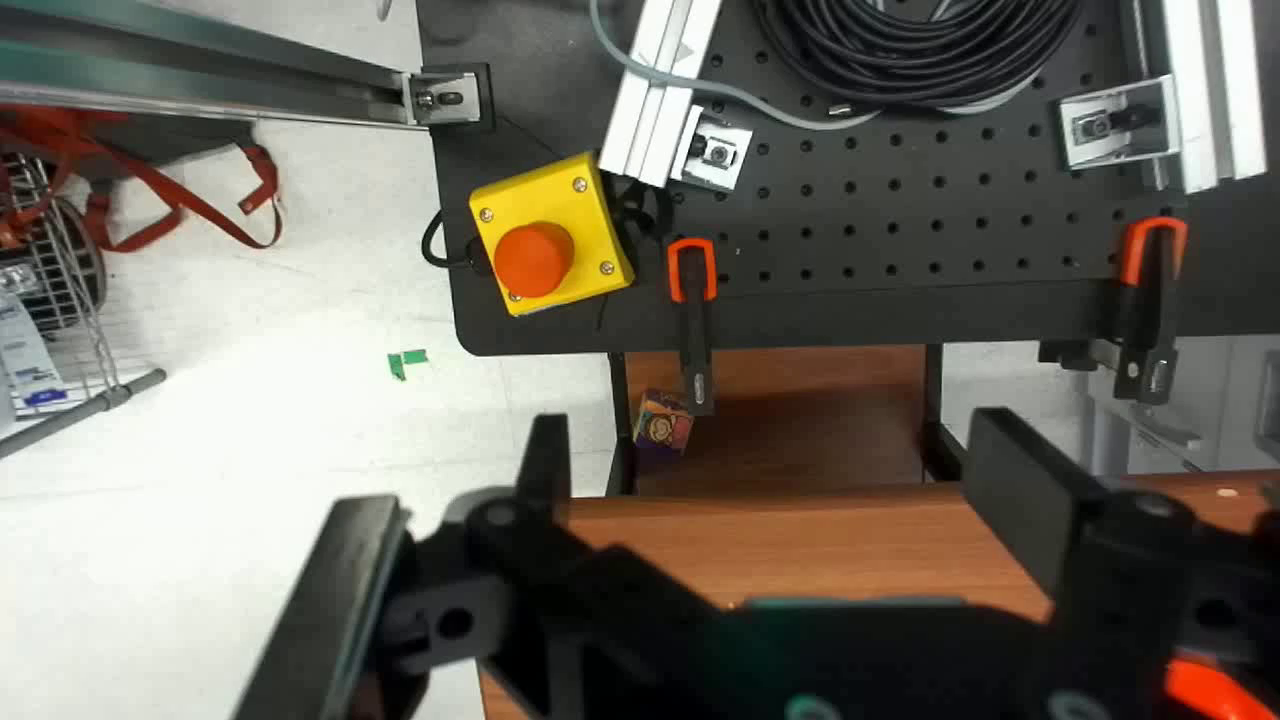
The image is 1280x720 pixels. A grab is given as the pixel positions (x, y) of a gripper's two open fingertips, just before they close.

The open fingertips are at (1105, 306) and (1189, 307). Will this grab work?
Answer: Yes

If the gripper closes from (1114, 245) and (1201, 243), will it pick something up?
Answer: No

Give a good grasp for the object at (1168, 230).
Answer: [[1110, 310], [1183, 311]]

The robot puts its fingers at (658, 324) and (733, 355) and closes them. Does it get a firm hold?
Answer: Yes

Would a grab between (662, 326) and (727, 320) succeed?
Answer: Yes

